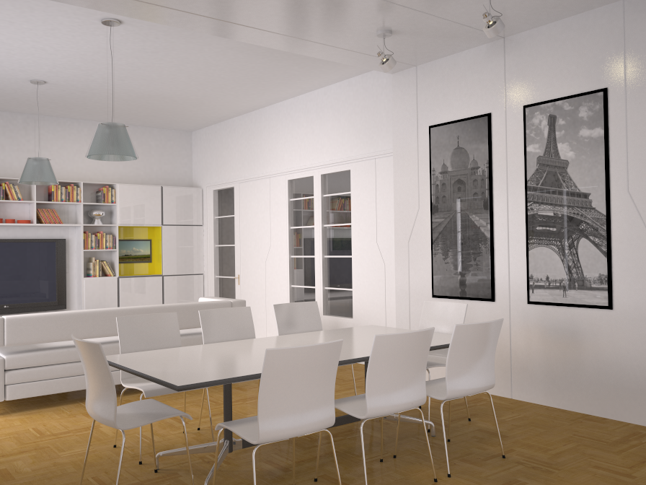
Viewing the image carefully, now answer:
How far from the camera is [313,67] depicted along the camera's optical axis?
24.3ft

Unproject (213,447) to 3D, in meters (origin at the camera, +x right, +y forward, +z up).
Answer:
(-0.69, 4.07, -1.30)

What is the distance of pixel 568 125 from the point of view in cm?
537

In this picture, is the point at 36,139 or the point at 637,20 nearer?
the point at 637,20

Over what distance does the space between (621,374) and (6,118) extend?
8791 millimetres

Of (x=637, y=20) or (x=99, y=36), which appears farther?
(x=99, y=36)

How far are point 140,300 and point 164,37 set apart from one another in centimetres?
513

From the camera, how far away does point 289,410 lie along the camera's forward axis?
3.19 meters

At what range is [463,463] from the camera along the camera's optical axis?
163 inches

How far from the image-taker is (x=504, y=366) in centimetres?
592

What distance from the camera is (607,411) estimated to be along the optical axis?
5.14 meters

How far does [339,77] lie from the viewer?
7849mm

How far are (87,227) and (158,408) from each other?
6996mm

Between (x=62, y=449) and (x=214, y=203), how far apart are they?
6.49 meters

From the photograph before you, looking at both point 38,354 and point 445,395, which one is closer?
point 445,395

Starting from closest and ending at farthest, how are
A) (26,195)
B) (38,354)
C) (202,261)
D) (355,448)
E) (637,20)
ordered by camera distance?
1. (355,448)
2. (637,20)
3. (38,354)
4. (26,195)
5. (202,261)

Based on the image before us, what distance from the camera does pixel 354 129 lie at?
783 centimetres

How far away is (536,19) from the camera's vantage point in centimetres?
541

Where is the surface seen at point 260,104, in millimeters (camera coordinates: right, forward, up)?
(-901, 9228, 1995)

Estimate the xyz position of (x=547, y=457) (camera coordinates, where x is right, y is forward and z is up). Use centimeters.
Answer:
(148, 422, -142)

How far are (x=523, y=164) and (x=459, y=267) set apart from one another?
1196mm

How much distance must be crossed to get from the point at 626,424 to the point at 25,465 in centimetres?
438

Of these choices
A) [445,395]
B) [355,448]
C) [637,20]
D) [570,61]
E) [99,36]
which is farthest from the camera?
[99,36]
